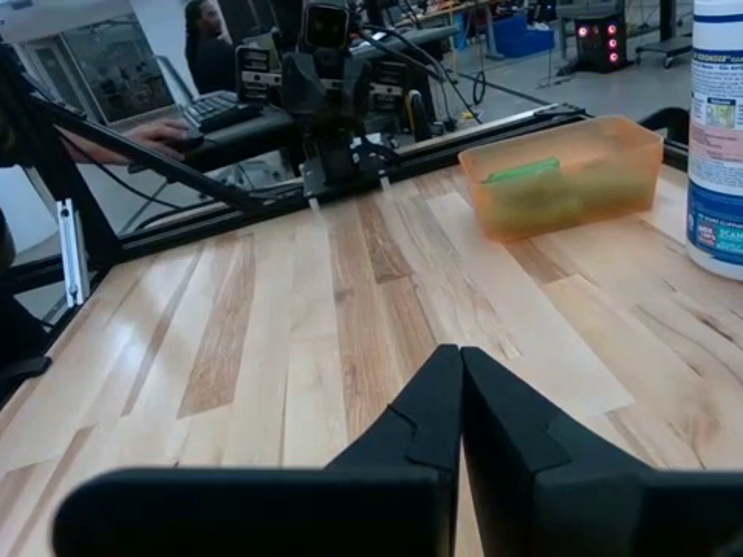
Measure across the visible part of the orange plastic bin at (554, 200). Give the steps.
Real span ≈ 18.2 cm
Opposite edges: (472, 198), (662, 154)
Apparent span = √((662 - 472)² + (198 - 154)²) = 195 px
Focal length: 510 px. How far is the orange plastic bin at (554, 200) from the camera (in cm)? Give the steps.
Distance = focal length × real span / apparent span = 510 × 18.2 / 195 = 47.6 cm
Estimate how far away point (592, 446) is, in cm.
6.3
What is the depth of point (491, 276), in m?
0.459
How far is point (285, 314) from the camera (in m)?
0.490
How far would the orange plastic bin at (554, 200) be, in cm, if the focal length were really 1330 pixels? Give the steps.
Distance = focal length × real span / apparent span = 1330 × 18.2 / 195 = 124.1 cm
